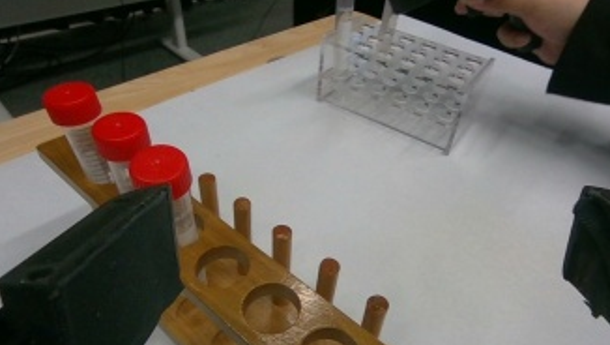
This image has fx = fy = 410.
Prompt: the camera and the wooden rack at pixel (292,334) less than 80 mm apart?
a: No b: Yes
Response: a: No

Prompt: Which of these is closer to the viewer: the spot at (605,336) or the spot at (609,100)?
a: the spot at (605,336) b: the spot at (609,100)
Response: a: the spot at (605,336)

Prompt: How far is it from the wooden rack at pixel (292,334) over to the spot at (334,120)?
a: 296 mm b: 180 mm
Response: a: 296 mm

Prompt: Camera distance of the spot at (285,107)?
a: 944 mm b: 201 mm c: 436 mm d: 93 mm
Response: c: 436 mm

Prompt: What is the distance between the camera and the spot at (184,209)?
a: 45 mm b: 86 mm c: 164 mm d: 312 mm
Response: c: 164 mm

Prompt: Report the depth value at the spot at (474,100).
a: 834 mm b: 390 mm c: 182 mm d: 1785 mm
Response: b: 390 mm

